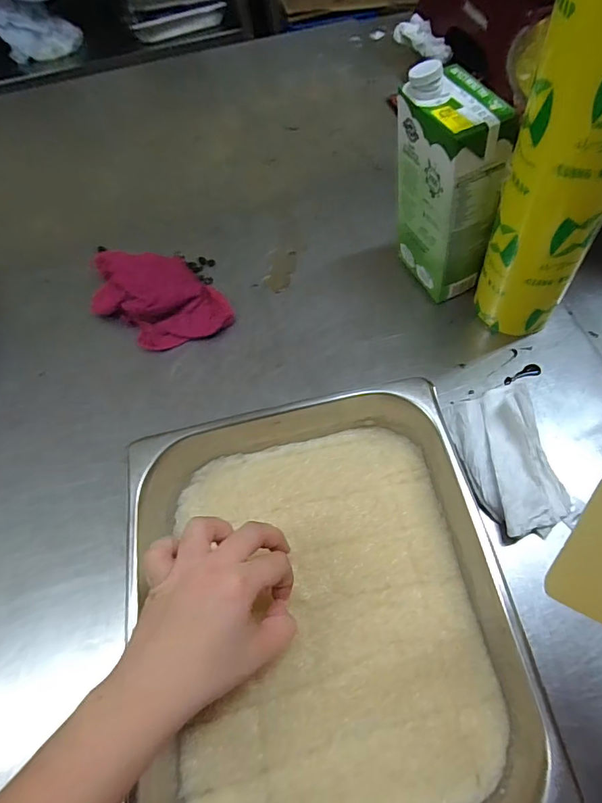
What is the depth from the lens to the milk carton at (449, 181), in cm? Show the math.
Opposite edges: (437, 60), (437, 302)
Real span across the line of sight ≈ 24.1 cm
Apparent span = 302 - 60 = 242 px
Focal length ≈ 450 px
Distance from the camera = focal length × real span / apparent span = 450 × 24.1 / 242 = 44.8 cm
